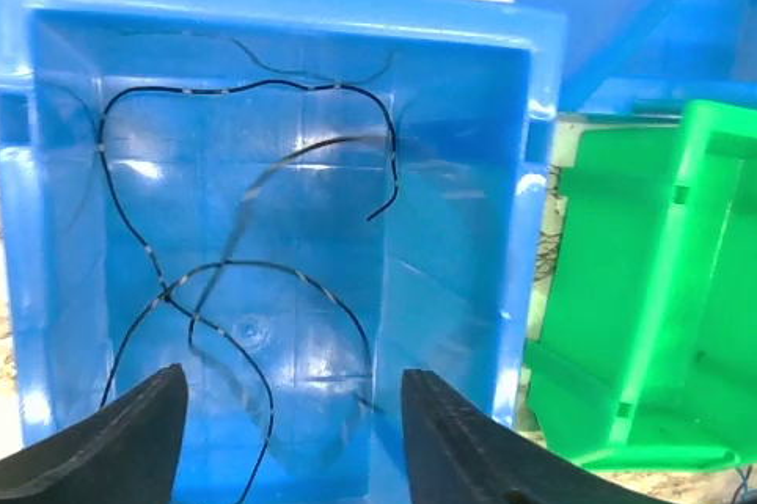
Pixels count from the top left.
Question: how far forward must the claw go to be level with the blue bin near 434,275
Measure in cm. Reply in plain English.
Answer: Around 8.2 cm forward.

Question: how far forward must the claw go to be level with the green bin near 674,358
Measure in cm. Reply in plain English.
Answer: Around 11.9 cm forward.

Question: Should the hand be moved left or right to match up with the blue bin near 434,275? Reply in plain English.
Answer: Going by the photo, right.

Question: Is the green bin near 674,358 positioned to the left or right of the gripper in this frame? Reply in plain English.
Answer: The green bin near 674,358? right.

